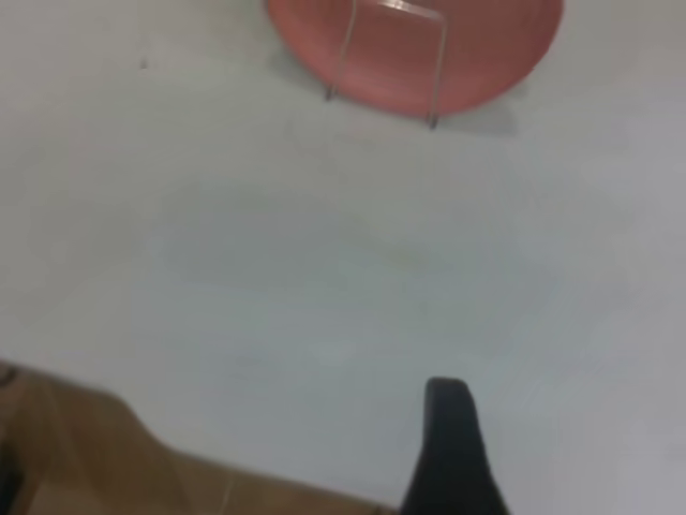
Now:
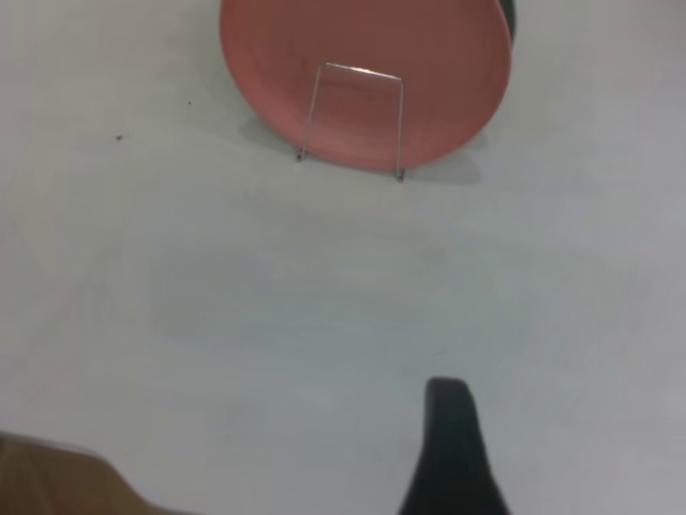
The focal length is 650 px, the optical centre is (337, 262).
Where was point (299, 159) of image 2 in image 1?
[328, 98]
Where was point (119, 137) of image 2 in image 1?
[143, 65]
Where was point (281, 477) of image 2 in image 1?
[294, 425]
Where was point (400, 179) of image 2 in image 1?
[432, 127]
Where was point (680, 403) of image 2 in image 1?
out of view
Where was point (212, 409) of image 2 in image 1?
[228, 353]
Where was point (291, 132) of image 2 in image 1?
[321, 69]
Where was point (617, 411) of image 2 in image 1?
[638, 381]
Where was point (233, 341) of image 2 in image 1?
[251, 286]
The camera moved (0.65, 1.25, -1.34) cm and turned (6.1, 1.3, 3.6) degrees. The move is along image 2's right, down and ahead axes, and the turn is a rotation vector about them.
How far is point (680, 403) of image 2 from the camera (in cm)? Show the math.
Same point in image 1: out of view, so can't triangulate
Depth: about 44.5 cm
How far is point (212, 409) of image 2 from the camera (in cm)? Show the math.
Same point in image 1: (228, 353)
Lens distortion: small
With the camera's turn undone = (228, 353) rotated by (-6.1, -1.3, -3.6) degrees = (219, 433)
Parallax in y = 433 - 409 = 24 px
Pixels from centre = 433 - 262 = 171 px
Depth = (focal length * move down - pixels from centre * move ahead) / parallax = (650 * 1.25 - 171 * (-1.34)) / 24 = (812.5 - (-229.14)) / 24 = 1041.64 / 24 = 43.4 cm
